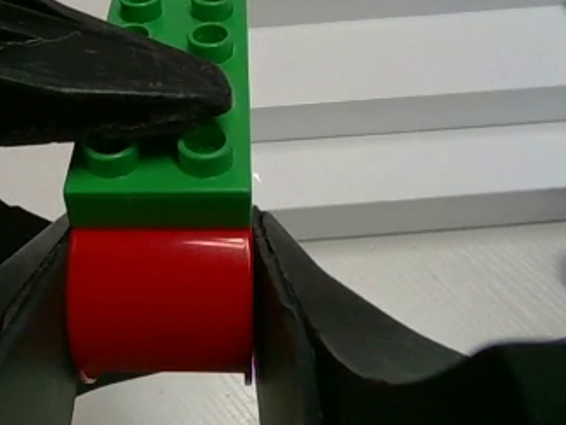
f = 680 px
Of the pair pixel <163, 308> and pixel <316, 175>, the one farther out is pixel <316, 175>.
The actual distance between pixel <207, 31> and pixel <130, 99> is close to 4 cm.
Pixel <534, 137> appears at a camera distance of 45 cm.
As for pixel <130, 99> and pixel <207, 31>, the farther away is pixel <207, 31>.
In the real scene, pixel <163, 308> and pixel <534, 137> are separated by 39 cm, point to point.
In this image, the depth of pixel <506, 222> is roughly 42 cm.
